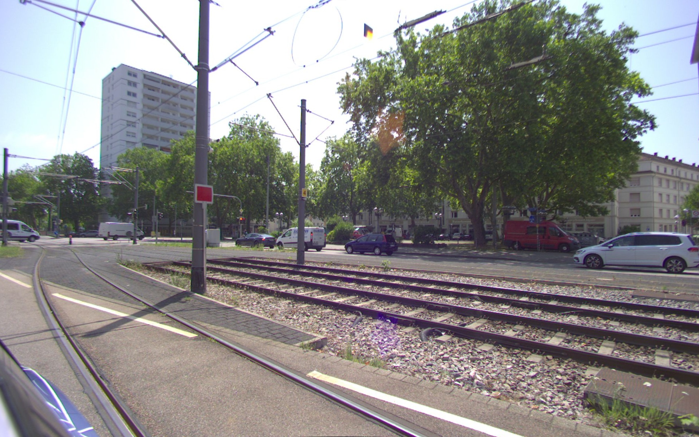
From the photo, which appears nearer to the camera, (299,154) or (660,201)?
(299,154)

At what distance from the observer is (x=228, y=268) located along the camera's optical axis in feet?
47.9

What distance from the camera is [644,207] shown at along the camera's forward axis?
7059 centimetres

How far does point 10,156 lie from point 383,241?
97.1 feet

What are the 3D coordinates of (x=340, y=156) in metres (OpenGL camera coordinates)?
(-0.73, 12.57, -77.82)

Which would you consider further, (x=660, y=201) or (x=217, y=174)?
(x=660, y=201)

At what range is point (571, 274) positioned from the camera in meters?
12.0

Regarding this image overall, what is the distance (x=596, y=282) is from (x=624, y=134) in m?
29.4

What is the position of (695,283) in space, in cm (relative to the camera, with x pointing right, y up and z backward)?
(979, -180, -1013)

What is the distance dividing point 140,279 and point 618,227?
83591mm

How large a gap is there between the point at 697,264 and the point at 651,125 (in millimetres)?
23565

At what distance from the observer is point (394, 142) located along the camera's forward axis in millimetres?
31526

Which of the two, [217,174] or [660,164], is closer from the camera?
[217,174]

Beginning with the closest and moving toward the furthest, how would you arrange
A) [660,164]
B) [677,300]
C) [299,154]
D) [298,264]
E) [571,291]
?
[677,300]
[571,291]
[298,264]
[299,154]
[660,164]

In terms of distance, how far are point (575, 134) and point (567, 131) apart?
5155mm

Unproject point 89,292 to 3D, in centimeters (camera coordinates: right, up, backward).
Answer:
(-562, -161, -803)

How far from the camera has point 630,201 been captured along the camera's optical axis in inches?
2837

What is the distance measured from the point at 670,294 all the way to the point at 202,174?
5539 centimetres

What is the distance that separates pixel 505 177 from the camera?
32121mm

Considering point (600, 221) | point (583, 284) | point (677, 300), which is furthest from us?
point (600, 221)

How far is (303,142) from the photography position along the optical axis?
17.2 m

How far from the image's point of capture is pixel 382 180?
1316 inches

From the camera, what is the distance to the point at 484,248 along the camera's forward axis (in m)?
31.2
